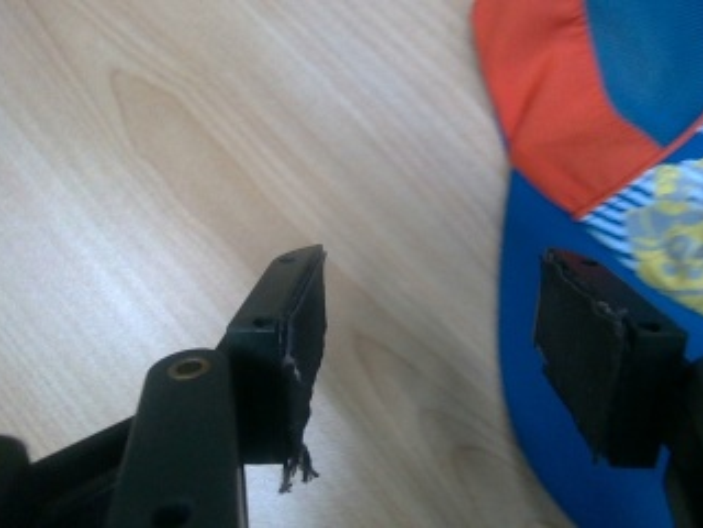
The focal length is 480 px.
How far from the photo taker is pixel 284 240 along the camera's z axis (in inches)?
6.38

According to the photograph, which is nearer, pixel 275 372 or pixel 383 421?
pixel 275 372

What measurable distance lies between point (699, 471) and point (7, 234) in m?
0.196

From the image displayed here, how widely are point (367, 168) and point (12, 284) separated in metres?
0.123

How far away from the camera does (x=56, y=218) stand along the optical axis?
0.546ft

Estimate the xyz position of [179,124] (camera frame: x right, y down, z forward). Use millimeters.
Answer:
(-60, -49, 172)

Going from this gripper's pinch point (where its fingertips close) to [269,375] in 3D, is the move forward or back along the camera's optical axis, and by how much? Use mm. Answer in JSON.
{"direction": "back", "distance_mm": 38}

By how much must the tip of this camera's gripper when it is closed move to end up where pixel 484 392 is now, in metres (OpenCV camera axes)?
(0.026, 0.034, 0.038)

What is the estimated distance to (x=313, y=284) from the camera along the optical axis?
0.299 feet

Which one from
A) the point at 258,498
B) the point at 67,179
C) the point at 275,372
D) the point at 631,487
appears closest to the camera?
the point at 275,372

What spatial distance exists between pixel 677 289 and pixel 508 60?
9.1 centimetres

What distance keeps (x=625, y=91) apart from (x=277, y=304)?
0.137 m

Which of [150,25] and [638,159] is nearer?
[638,159]

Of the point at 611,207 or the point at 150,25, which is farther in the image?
the point at 150,25

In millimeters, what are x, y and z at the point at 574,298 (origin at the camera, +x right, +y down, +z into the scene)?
(39, 6, 82)

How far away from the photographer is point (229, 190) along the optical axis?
166mm

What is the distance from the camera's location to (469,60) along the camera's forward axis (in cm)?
17.4

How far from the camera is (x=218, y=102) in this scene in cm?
17.3

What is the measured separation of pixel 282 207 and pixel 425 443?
0.090 metres

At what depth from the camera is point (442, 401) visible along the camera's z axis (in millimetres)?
149

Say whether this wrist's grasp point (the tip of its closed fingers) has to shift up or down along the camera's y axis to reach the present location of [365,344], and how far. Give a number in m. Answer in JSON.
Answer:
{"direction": "down", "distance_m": 0.019}

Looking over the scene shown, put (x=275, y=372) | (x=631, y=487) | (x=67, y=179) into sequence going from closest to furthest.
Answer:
(x=275, y=372), (x=631, y=487), (x=67, y=179)

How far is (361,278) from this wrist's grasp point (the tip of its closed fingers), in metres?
0.049

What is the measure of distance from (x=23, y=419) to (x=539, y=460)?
158 millimetres

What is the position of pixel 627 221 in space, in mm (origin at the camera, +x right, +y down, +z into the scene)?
(78, -12, 129)

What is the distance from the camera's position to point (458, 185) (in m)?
0.164

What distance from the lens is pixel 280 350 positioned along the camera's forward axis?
73 millimetres
